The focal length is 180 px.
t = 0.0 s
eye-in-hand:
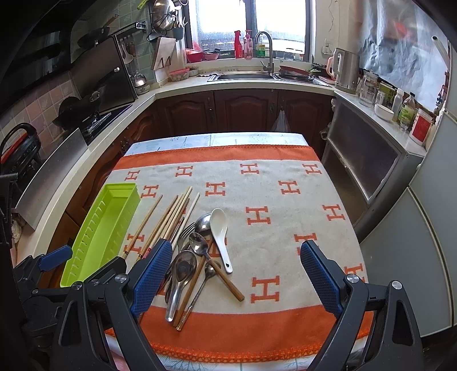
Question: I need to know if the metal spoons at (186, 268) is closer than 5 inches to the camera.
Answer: No.

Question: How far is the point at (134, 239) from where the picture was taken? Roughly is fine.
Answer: 12 inches.

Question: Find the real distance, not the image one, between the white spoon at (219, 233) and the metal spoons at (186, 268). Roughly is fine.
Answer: 4 inches.

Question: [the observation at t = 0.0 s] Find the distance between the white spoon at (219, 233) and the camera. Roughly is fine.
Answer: 13 inches.

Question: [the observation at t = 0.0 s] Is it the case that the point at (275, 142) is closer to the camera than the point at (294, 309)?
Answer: No.

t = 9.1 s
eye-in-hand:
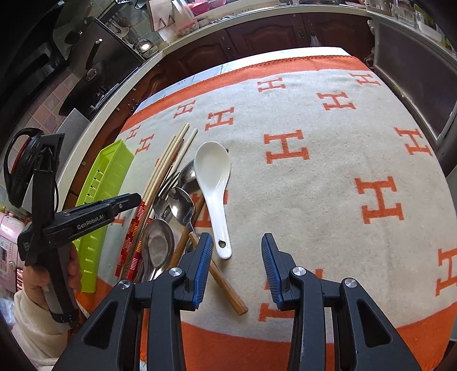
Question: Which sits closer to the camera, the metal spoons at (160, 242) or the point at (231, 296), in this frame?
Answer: The point at (231, 296).

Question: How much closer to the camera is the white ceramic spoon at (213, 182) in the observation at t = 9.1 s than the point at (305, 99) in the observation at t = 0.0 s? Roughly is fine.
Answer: 27 inches.

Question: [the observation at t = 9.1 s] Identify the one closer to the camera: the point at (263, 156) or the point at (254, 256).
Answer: The point at (254, 256).

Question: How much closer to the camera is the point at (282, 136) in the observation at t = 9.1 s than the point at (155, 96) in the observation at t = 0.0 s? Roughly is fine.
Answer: 25 inches.

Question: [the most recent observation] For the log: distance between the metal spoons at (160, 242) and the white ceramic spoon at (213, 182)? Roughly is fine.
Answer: 3 inches.

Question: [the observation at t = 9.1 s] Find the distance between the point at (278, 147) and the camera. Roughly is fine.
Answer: 7 inches.

